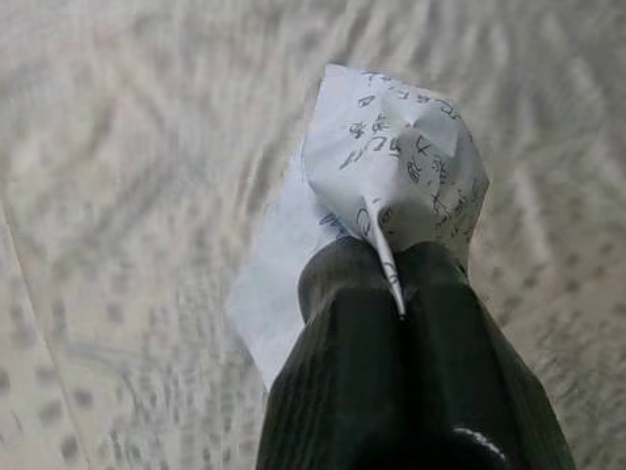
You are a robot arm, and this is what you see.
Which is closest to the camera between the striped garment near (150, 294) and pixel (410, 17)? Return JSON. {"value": null}
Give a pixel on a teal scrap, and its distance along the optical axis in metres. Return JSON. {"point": null, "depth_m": null}
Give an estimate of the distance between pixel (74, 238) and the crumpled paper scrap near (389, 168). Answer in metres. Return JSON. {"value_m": 0.178}
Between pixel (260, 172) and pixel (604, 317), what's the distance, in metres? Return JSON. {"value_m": 0.168}
